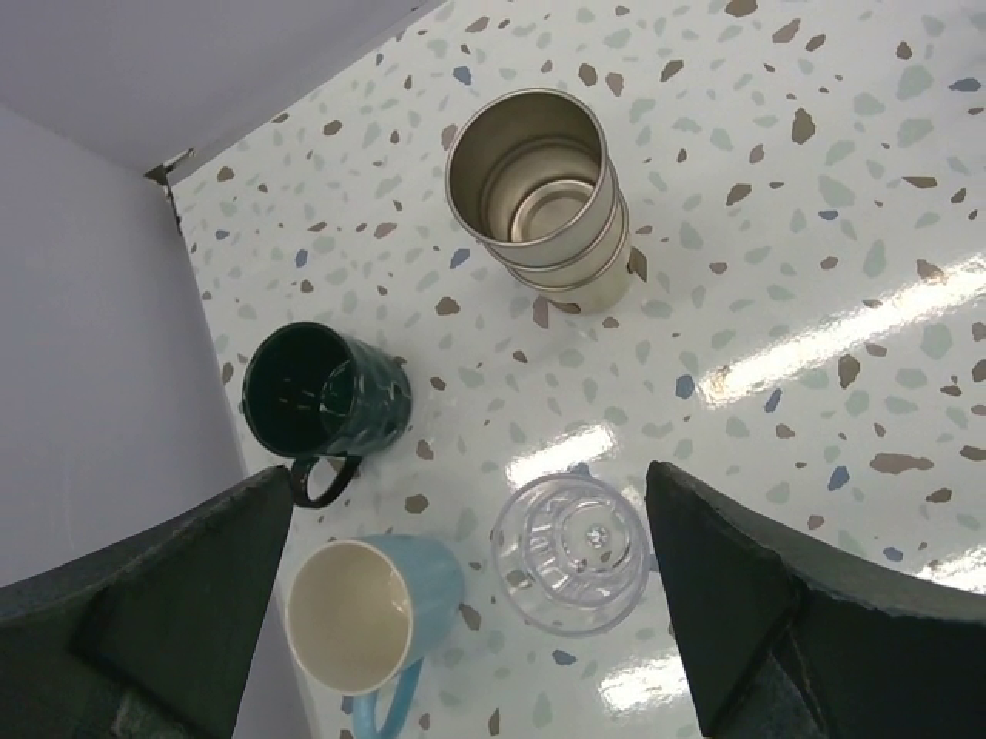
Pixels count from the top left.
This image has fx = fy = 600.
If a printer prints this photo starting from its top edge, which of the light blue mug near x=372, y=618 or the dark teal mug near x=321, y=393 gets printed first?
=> The dark teal mug.
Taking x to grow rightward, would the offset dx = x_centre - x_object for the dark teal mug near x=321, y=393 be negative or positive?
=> Positive.
